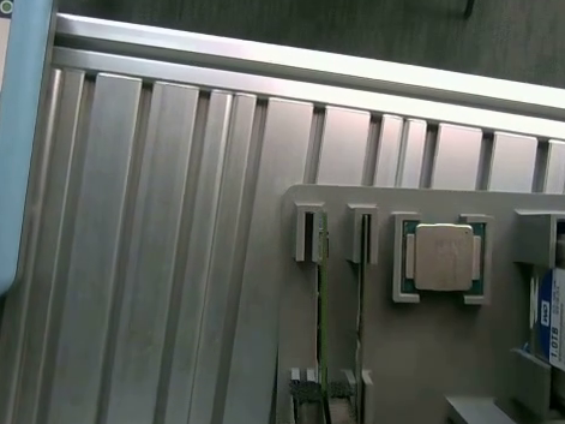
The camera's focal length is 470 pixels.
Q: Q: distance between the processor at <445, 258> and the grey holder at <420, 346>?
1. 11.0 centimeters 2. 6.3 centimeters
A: 2
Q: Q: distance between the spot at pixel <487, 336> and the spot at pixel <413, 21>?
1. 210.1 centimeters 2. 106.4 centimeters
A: 2
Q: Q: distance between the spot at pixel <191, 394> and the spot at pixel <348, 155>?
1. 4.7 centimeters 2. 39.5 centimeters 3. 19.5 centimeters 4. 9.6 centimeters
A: 3
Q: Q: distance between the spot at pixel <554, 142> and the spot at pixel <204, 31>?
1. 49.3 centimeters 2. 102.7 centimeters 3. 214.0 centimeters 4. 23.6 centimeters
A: 2
